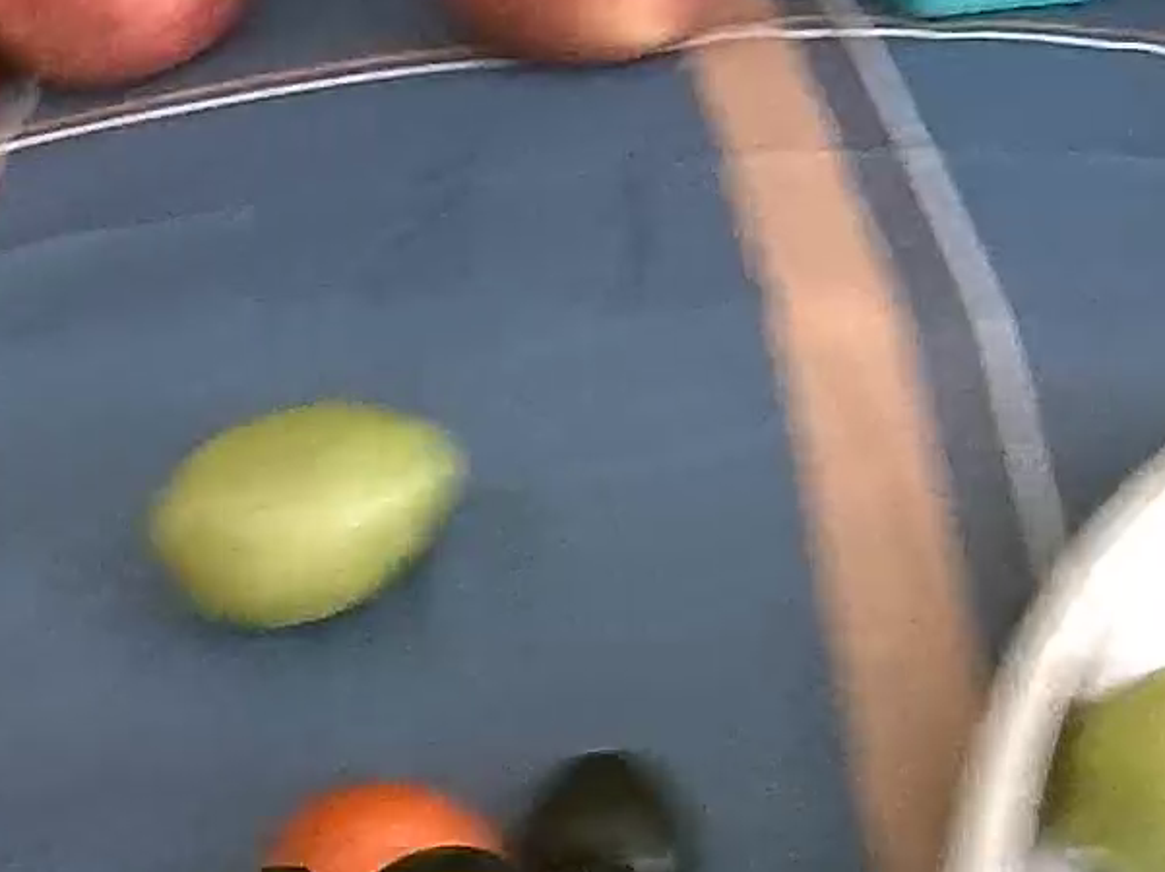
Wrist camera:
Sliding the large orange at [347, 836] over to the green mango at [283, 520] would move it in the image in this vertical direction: up.
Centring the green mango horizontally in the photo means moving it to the right.
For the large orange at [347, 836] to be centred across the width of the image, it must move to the right.
